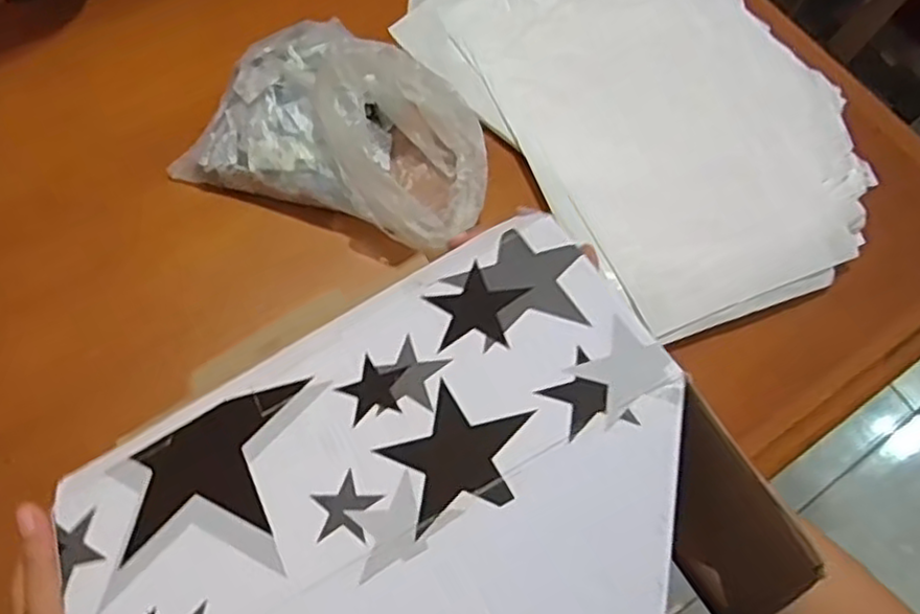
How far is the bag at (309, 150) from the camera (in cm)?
61.3
